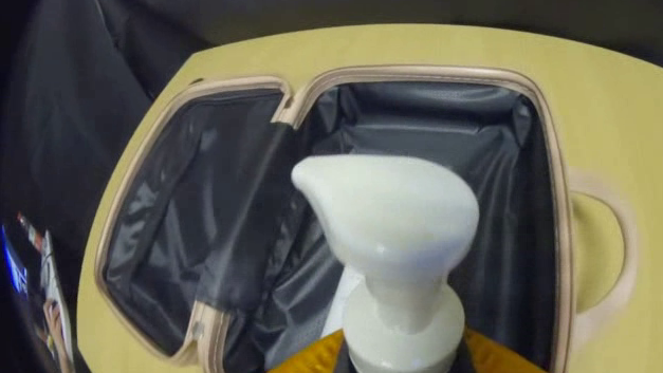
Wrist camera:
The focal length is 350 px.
Q: Estimate the camera's range to the point at 374,129. Tell me briefly.
A: Maybe 35.2 cm.
Q: Can you estimate how far the point at 419,45 is from the point at 374,129? Answer in a sentence.
A: That's roughly 17.3 cm.
Q: How far into the scene is the point at 612,341, counting from the camera? Tell me briefly.
A: Close to 18.4 cm.
Q: Estimate how far from the lens the point at 182,12 is. Tell me briefly.
A: Depth: 44.8 cm.
Q: How far is the point at 638,166 from where the picture was taken? Tell me briefly.
A: Somewhere near 25.6 cm.
Q: How far are the point at 182,12 and the point at 147,53 from each other? Answer in a sentence.
A: The distance is about 10.2 cm.
Q: How far away does the point at 147,53 sit from the point where this was shot? Answer in a sentence.
A: The camera is 49.2 cm from the point at 147,53.
